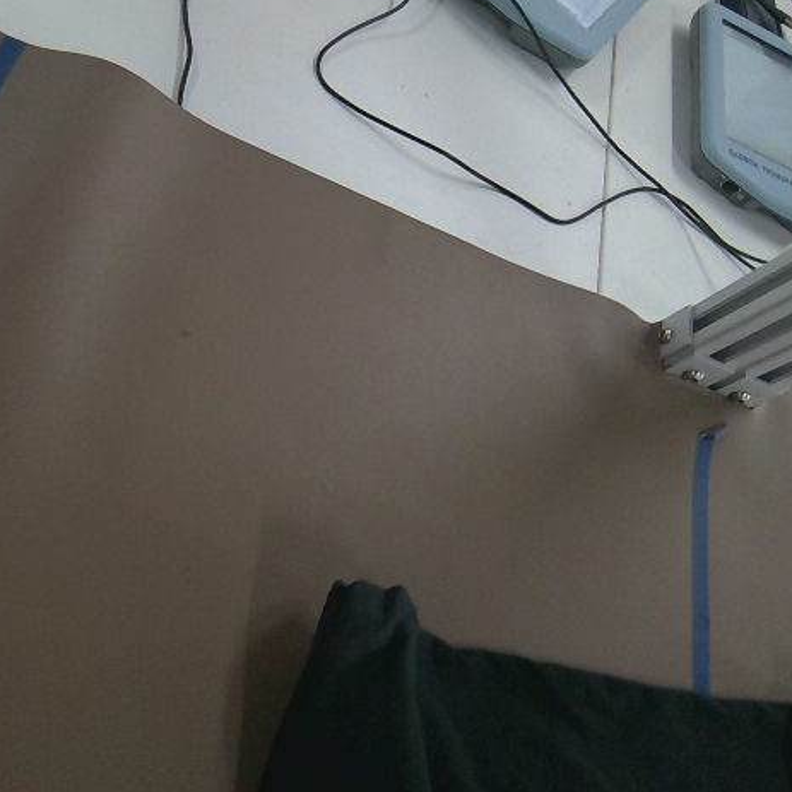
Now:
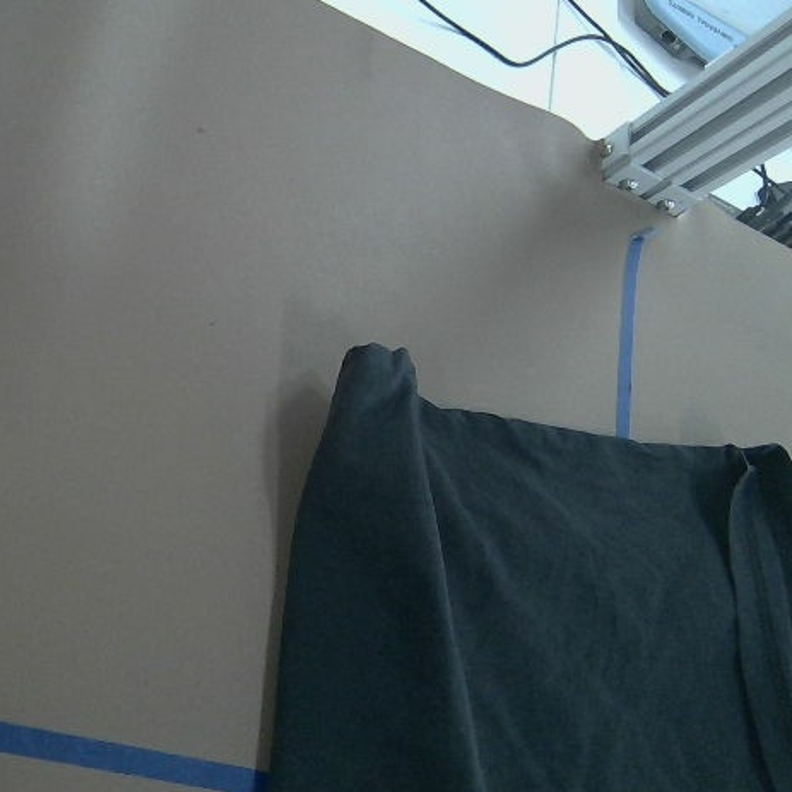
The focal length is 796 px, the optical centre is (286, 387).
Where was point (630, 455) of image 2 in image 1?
[699, 715]
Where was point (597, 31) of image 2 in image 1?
[651, 183]
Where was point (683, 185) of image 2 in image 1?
[760, 377]
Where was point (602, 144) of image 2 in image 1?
[660, 329]
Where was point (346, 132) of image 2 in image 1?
[356, 326]
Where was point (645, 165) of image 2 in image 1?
[713, 355]
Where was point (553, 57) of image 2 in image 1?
[602, 212]
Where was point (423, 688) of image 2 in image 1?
out of view
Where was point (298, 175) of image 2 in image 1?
[297, 380]
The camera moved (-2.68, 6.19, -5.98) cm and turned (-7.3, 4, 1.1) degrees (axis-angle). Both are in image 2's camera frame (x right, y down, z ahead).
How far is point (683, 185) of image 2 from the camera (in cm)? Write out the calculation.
Match in image 1: (760, 377)
Lens distortion: small
With the camera's turn undone = (760, 377) rotated by (7.3, -4, -1.1) degrees = (691, 269)
Parallax in y = 269 - 185 = 84 px
Pixels from centre = 269 - 387 = -118 px
Depth = (focal length · move down - pixels from centre · move ahead) / parallax = (796 · 6.19 - (-118) · (-5.98)) / 84 = (4927.24 - 705.64) / 84 = 4221.6 / 84 = 50.3 cm
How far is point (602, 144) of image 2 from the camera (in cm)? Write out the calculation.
Match in image 1: (660, 329)
Lens distortion: small
With the camera's turn undone = (660, 329) rotated by (7.3, -4, -1.1) degrees = (598, 222)
Parallax in y = 222 - 144 = 78 px
Pixels from centre = 222 - 387 = -165 px
Depth = (focal length · move down - pixels from centre · move ahead) / parallax = (796 · 6.19 - (-165) · (-5.98)) / 78 = (4927.24 - 986.7) / 78 = 3940.54 / 78 = 50.5 cm
